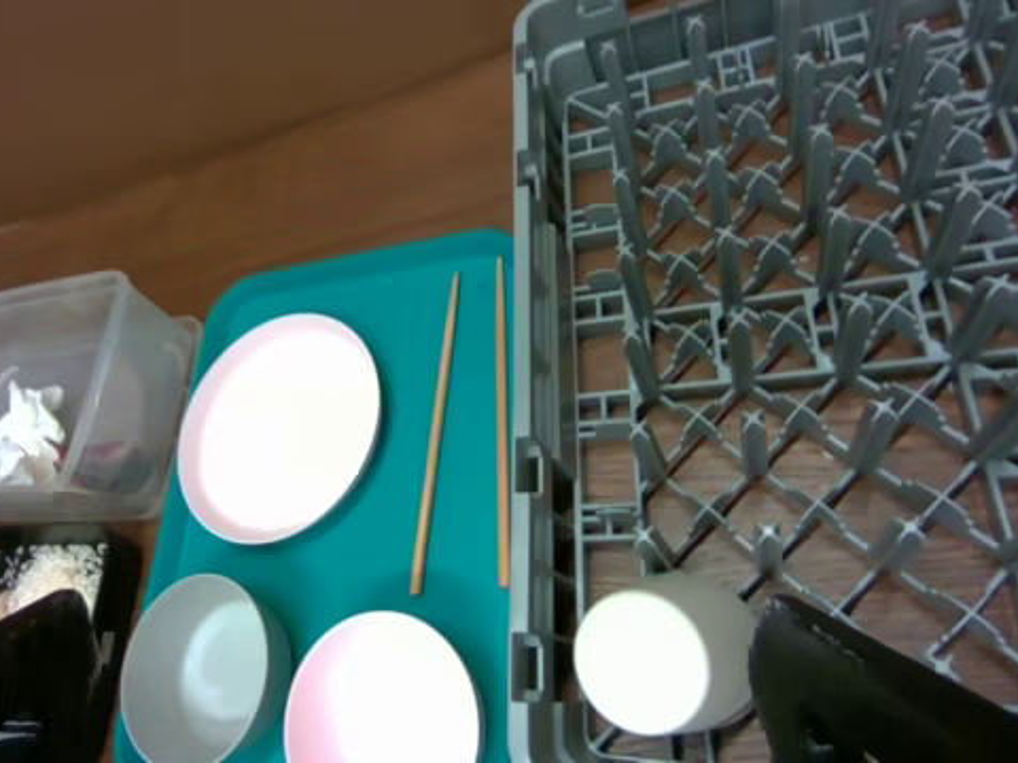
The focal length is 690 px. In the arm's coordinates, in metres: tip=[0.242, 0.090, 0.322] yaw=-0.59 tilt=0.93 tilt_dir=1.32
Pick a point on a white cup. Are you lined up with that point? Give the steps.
White cup: pixel (664, 634)
Where the gripper would land, going straight down: (639, 673)
Error right in the picture ≈ 0.012 m
Error up in the picture ≈ 0.014 m
Picture right, in the arm's axes = (cos(yaw), sin(yaw)) = (cos(-0.59), sin(-0.59)) = (0.831, -0.556)
Picture up, in the arm's axes = (-sin(yaw), cos(yaw)) = (0.556, 0.831)
Move = error right × picture right + error up × picture up = 0.012 × (0.831, -0.556) + 0.014 × (0.556, 0.831) = (0.018, 0.005) m
New position = tip + move = (0.242, 0.090) + (0.018, 0.005) = (0.260, 0.095) m
Distance to move = √(0.018² + 0.005²) = 0.019 m
Lined up (within 0.02 m)? 0.019 < 0.02, so yes
